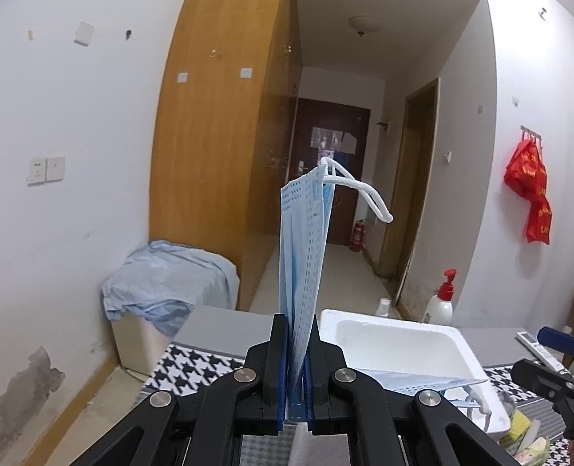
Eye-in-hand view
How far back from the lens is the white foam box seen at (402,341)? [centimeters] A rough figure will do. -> Measured from the camera, the white foam box seen at (402,341) is 28 cm away.
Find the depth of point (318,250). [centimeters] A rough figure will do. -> Along the camera's viewing axis, point (318,250) is 9 cm out.
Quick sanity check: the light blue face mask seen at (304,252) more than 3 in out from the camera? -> yes
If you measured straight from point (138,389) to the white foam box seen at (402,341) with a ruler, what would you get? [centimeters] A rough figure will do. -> The direct distance between point (138,389) and the white foam box seen at (402,341) works out to 131 cm.
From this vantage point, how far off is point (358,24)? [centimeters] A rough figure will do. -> From the lens, point (358,24) is about 194 cm away.
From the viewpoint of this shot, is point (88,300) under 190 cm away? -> yes
